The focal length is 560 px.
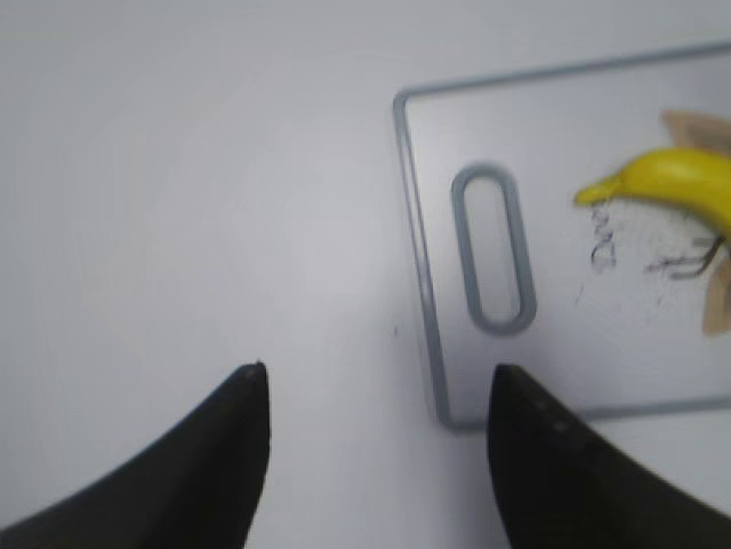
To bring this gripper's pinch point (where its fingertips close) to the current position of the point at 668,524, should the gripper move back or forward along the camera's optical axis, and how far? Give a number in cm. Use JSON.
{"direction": "back", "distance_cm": 5.5}

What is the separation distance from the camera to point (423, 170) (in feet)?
1.159

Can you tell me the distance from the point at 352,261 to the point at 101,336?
17.6 centimetres

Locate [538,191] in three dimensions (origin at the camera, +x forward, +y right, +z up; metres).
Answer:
(0.343, 0.104, 0.041)

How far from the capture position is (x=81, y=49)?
1.295 ft

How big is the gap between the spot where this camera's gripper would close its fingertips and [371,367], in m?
0.236

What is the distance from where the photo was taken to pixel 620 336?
0.331 metres

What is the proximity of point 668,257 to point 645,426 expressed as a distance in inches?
3.89

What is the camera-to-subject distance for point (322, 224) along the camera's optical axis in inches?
14.29

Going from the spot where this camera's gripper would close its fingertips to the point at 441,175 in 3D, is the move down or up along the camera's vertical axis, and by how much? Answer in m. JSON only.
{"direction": "up", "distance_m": 0.084}

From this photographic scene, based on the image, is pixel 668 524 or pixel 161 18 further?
pixel 161 18

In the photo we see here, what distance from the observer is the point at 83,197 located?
38.5cm

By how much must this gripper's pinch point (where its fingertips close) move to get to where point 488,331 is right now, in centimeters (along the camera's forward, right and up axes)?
(22.1, 7.0, -1.2)

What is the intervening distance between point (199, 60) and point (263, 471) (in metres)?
0.336

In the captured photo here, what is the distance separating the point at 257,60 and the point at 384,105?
92 mm

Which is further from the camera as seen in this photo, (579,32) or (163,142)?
(163,142)

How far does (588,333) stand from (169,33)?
0.337 metres

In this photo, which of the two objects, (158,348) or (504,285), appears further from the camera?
(158,348)

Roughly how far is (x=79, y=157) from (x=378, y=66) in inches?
8.41

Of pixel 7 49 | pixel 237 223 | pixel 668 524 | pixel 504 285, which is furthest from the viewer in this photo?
pixel 7 49

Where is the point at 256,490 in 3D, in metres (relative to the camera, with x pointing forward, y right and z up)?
(0.110, -0.022, -0.045)

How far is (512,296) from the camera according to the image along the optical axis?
13.42 inches

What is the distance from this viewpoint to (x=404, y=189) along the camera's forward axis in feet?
1.165

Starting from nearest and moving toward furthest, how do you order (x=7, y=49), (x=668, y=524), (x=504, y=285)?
(x=668, y=524), (x=504, y=285), (x=7, y=49)

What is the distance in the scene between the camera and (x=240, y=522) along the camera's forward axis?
3.95 inches

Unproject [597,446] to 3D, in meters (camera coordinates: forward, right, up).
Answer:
(0.086, 0.035, -0.028)

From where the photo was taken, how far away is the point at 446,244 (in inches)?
13.71
